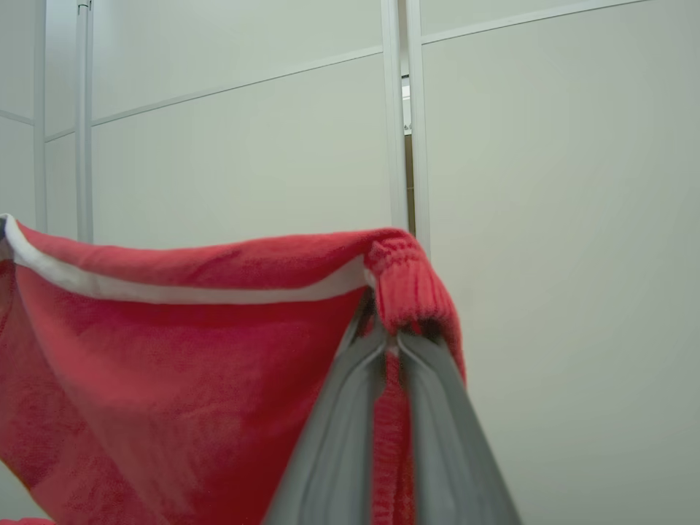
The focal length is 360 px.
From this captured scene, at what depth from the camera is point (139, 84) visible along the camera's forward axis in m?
1.071

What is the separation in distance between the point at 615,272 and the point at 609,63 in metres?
0.399

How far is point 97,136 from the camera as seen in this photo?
3.742 feet

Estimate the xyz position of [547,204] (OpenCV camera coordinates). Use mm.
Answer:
(393, -116, 683)

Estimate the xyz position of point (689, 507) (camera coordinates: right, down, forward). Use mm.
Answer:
(620, 451, 580)

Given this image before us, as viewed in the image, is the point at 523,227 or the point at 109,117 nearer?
the point at 523,227

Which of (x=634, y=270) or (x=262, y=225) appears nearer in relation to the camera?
(x=634, y=270)

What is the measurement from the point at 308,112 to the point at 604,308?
77.5cm

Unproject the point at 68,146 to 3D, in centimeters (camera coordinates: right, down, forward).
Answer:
(-88.0, -36.3, 116.7)

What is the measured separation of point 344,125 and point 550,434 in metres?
0.795

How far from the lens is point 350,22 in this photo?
2.709ft

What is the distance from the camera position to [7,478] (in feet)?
3.060

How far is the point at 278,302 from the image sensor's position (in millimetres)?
138

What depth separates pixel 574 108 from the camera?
2.158 feet

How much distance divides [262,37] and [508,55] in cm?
60.1

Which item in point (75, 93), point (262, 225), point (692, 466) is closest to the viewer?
point (692, 466)

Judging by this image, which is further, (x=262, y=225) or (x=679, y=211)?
(x=262, y=225)

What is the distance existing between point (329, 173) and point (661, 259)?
0.703m

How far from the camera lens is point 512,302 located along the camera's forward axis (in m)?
0.708

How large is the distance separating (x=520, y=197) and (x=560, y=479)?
56.4cm

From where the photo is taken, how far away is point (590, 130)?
64.7 cm

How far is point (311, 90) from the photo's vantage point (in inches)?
34.23

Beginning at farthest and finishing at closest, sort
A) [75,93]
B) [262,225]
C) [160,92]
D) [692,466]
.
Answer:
[75,93], [160,92], [262,225], [692,466]
